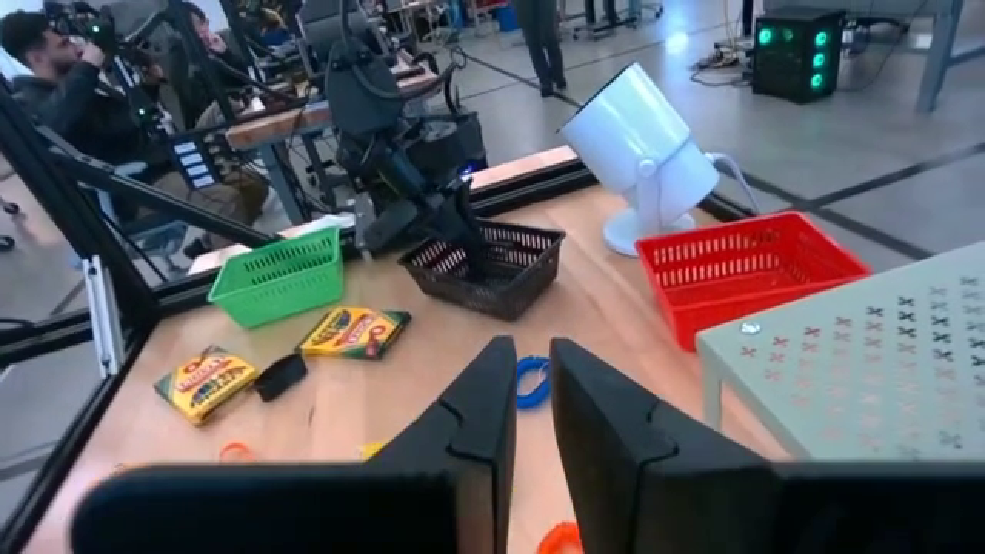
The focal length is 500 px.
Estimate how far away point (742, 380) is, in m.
0.213
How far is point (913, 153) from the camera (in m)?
2.292
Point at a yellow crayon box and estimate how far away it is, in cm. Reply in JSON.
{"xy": [203, 383], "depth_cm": 50.5}
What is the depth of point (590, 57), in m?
4.945
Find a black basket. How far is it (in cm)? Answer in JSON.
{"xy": [497, 293], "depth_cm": 47.4}
